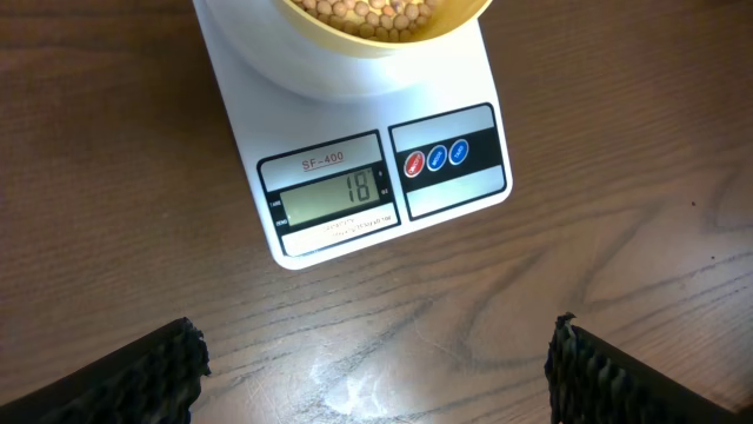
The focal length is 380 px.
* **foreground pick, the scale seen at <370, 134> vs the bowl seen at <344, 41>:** bowl
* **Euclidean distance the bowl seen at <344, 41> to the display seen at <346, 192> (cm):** 8.3
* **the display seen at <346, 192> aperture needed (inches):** 0.7
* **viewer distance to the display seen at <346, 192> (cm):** 20.9
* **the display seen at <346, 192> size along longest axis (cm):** 5.1
